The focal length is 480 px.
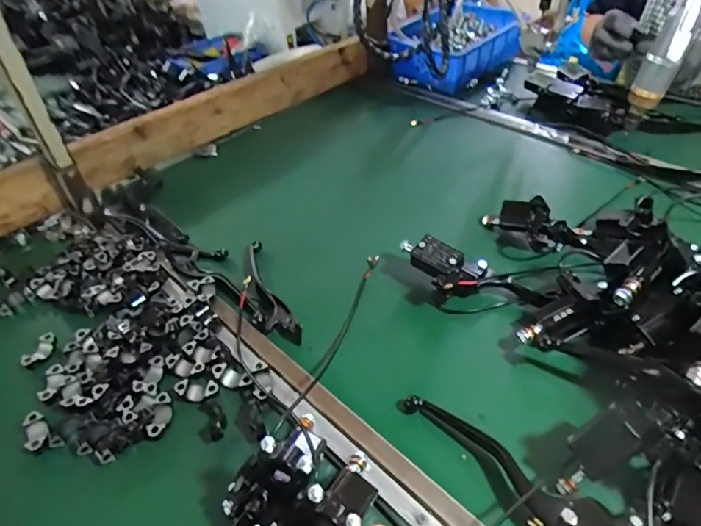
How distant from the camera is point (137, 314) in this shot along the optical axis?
564mm

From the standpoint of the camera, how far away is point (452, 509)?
390 mm

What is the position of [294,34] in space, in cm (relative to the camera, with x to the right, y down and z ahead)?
(-13.4, -54.8, 114.9)

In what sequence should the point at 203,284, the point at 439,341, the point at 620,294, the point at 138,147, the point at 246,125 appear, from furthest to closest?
the point at 246,125, the point at 138,147, the point at 203,284, the point at 439,341, the point at 620,294

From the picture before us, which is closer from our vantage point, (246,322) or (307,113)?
(246,322)

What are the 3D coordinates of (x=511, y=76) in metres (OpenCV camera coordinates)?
(0.352, -0.409, 1.051)

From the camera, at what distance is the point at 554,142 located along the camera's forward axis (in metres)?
0.831

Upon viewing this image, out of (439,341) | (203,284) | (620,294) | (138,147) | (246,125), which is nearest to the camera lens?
(620,294)

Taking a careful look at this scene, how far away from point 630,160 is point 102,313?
79.7 cm

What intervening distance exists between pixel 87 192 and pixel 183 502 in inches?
20.21

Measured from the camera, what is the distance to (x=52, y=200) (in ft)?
2.391

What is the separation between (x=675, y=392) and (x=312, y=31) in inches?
42.04

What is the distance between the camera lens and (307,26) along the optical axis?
1151mm

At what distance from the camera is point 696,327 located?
0.387 metres

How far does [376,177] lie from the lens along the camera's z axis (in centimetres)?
77.6

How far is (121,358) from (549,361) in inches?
17.85

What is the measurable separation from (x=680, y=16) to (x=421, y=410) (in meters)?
0.561

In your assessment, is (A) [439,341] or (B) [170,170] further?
(B) [170,170]

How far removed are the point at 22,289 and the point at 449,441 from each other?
560 millimetres

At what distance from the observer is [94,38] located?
129.0 centimetres

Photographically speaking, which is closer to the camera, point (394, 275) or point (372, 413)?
point (372, 413)

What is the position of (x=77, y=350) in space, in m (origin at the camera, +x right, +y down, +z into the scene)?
(-0.305, 0.097, 0.536)

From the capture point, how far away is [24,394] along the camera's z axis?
0.506 meters
